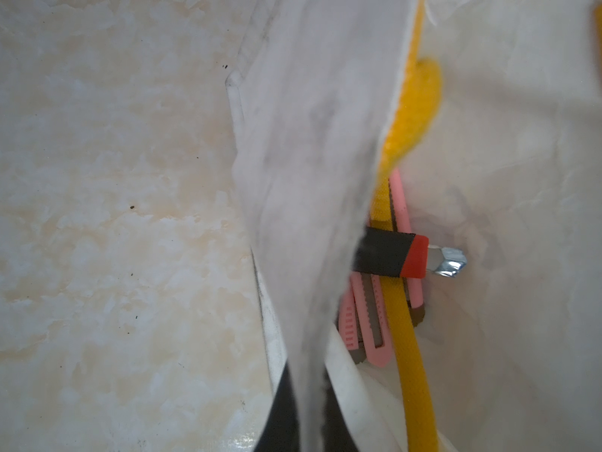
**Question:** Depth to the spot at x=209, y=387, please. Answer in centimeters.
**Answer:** Roughly 24.9 centimeters

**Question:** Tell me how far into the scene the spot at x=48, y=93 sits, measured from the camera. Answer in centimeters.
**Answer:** Roughly 26.5 centimeters

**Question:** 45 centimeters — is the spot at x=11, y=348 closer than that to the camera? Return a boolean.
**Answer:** True

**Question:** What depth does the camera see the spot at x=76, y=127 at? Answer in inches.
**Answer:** Roughly 10.4 inches

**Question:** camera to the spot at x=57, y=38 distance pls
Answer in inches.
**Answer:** Roughly 10.6 inches

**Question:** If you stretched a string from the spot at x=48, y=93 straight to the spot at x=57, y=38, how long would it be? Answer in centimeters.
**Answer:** Roughly 5.8 centimeters

